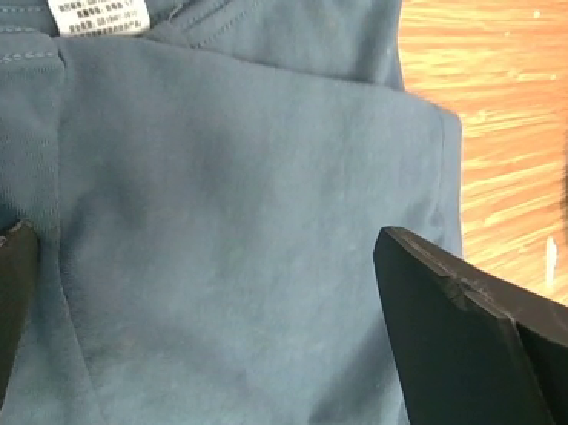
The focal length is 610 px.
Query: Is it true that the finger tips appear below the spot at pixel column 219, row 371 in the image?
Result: No.
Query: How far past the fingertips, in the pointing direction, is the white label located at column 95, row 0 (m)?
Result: That'd be 0.047 m.
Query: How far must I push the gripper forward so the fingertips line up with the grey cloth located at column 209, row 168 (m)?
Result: 0.027 m ahead.
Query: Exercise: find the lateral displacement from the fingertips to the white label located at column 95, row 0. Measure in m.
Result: 0.028 m left.
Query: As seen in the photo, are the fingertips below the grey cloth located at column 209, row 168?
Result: Yes.
